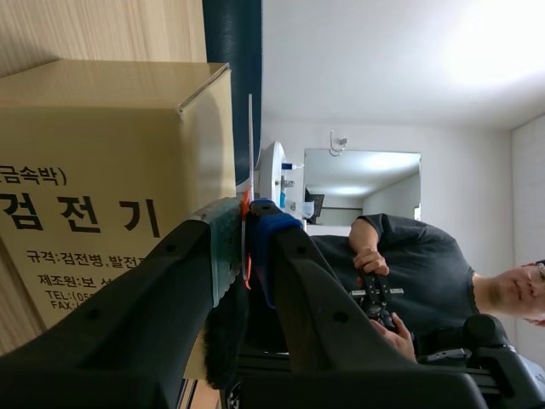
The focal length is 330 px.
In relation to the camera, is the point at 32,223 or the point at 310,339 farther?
the point at 32,223

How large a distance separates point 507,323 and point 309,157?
1906mm

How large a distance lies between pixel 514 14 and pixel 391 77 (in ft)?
2.162

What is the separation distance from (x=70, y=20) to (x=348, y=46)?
170.4 cm

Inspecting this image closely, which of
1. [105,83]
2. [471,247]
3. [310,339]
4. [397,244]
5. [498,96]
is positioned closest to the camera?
[310,339]

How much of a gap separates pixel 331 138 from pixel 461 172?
1.025 metres

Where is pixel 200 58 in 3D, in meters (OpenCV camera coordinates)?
(-0.110, -0.205, 0.471)

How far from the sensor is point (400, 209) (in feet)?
9.271

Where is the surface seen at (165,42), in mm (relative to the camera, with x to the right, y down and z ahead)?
(-120, -171, 352)

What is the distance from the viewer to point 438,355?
908 mm

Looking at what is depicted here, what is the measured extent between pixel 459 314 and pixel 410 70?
1394mm

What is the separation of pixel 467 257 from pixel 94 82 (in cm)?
280.8

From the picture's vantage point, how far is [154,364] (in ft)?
0.232

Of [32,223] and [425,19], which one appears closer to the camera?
[32,223]

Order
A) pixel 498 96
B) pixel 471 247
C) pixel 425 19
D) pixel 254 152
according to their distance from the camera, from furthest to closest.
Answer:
pixel 471 247
pixel 498 96
pixel 425 19
pixel 254 152

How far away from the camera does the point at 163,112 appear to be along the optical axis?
12.2 centimetres

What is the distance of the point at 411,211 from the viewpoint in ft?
8.691

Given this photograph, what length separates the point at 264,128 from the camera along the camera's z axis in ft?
8.835

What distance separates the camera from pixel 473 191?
251.6 cm

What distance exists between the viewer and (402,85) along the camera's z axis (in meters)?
2.028

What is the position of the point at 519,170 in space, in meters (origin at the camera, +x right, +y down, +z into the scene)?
(1.789, -0.234, 2.427)

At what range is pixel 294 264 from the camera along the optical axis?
8.6cm

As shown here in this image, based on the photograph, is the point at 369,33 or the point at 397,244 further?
the point at 369,33
